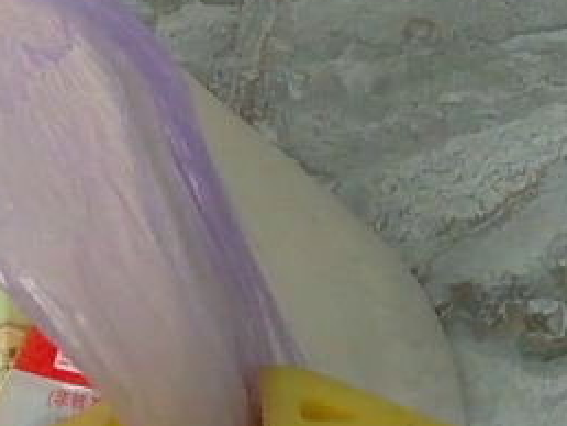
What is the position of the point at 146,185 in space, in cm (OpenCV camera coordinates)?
(-1.5, -0.3, 9.2)

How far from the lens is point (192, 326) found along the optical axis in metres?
0.088

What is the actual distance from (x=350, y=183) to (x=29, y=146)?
12.19 inches

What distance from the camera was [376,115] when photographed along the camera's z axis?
395mm

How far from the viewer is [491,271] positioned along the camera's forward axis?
372mm

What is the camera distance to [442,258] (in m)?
0.379

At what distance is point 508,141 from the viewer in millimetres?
375

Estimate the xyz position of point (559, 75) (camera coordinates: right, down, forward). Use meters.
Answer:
(0.118, -0.059, 0.371)

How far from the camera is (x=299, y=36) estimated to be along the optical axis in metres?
0.412

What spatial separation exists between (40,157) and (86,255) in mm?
13

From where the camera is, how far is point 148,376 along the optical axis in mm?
84

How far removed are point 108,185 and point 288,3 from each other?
0.341 meters

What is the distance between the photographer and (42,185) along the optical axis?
0.089m

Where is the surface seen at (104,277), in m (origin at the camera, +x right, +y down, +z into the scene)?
(-0.018, 0.006, 0.086)

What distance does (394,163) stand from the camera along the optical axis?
0.390m

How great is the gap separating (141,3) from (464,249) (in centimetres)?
20.8
